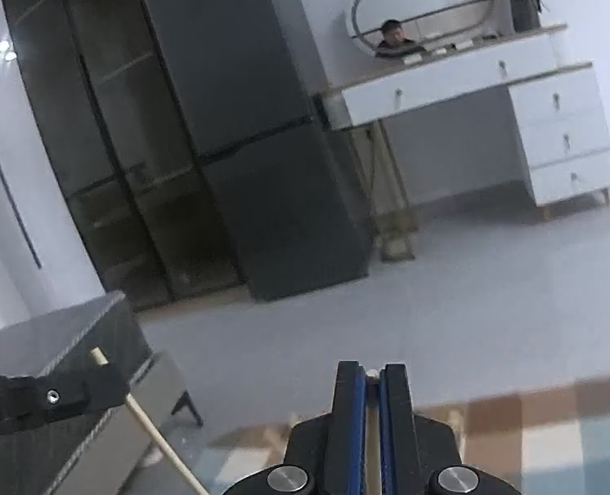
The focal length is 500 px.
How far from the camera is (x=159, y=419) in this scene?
1204 mm

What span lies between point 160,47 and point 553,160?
153.0 cm

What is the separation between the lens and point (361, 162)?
2.253m

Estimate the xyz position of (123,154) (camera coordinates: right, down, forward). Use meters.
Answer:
(-0.803, -0.399, 2.086)

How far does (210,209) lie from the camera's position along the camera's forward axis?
6.835 feet

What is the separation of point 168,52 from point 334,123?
695 millimetres

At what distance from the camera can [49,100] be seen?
2.081 metres

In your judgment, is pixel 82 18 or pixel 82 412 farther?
pixel 82 18

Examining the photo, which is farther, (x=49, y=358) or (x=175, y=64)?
(x=175, y=64)

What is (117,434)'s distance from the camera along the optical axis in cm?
105.3

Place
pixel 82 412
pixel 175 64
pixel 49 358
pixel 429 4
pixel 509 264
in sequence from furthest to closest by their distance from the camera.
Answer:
pixel 429 4 → pixel 175 64 → pixel 509 264 → pixel 49 358 → pixel 82 412

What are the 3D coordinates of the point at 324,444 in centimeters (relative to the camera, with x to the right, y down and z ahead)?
(0.3, 3.7, 9.0)

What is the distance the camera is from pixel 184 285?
2.269 metres

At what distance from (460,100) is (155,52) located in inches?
52.03

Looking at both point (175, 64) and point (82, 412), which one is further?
point (175, 64)

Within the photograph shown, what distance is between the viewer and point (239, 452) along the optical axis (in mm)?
637

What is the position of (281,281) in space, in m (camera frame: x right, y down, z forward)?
(-0.094, 0.136, 2.027)

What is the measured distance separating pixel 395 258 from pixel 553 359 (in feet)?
3.247

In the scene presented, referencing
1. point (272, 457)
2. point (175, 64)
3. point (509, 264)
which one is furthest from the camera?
point (175, 64)

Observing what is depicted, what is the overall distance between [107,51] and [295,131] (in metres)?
0.933

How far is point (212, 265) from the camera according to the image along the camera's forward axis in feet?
7.199

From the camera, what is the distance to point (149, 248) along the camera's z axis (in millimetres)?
2236

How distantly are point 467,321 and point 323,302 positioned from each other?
642 millimetres
